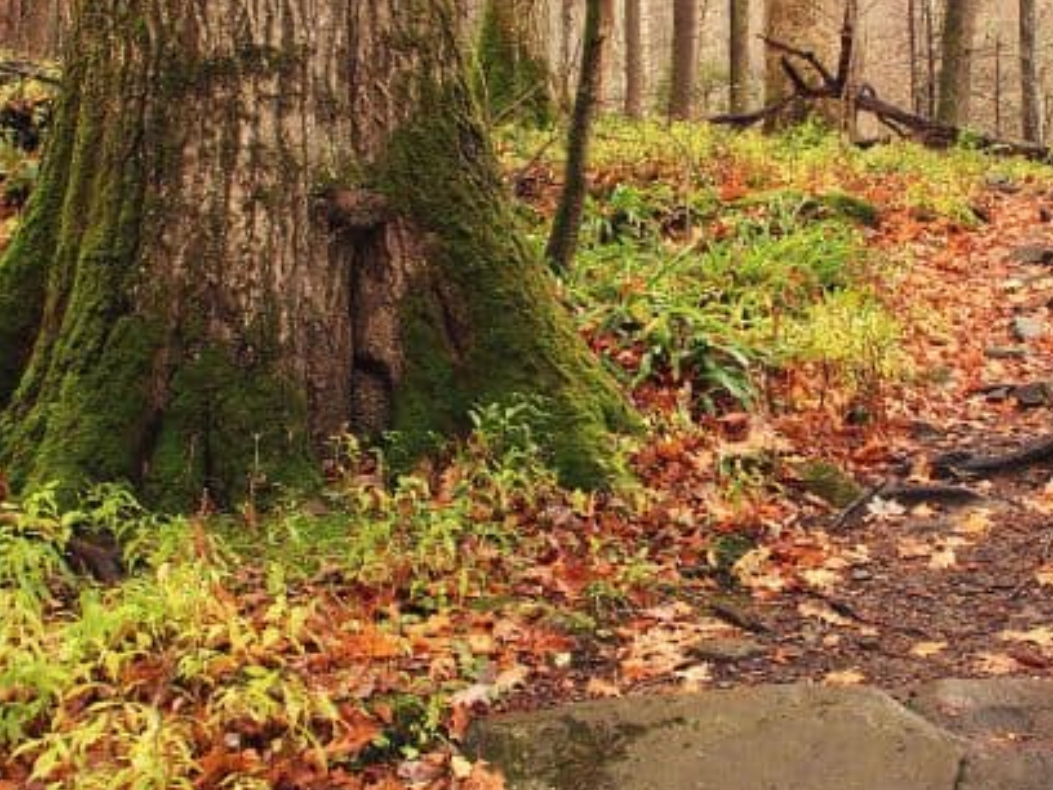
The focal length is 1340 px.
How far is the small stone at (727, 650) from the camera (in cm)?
479.7
